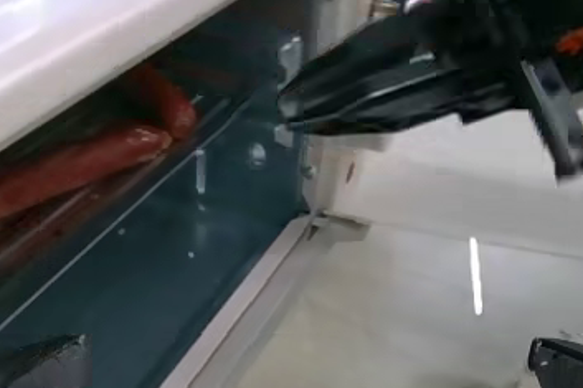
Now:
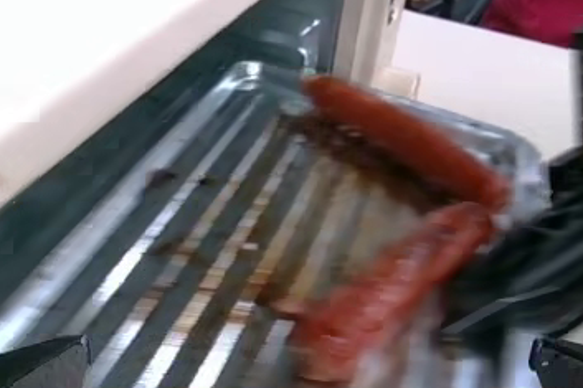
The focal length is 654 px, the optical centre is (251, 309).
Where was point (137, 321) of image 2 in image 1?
moved
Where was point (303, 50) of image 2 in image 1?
[283, 65]
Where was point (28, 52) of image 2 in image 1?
out of view
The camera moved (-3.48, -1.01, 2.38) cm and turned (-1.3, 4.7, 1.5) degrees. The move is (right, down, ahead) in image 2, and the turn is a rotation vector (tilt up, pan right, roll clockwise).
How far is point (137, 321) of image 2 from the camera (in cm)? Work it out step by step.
Same point in image 1: it moved, so can't triangulate
Estimated depth ≈ 17.9 cm
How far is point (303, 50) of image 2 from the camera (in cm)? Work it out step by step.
Same point in image 1: (283, 65)
Lens distortion: small
Corrected for the turn = (283, 65) rotated by (1.3, -4.7, -1.5) degrees = (223, 48)
Parallax in x = 223 - 303 = -80 px
Pixels from centre = 223 - 251 = -28 px
Depth = (focal length · move right - pixels from centre · move ahead) / parallax = (654 · (-3.48) - (-28) · 2.38) / (-80) = (-2275.92 - (-66.64)) / (-80) = -2209.28 / (-80) = 27.6 cm
